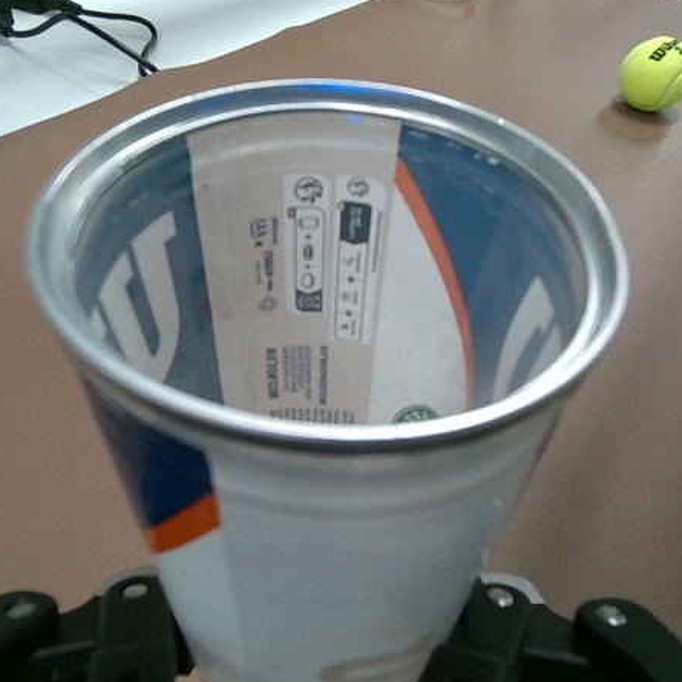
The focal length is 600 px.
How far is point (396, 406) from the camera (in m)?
0.162
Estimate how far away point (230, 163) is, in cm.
12.2
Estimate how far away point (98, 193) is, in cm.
10.1
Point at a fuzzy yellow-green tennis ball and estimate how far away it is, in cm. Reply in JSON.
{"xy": [659, 66], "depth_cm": 57.3}
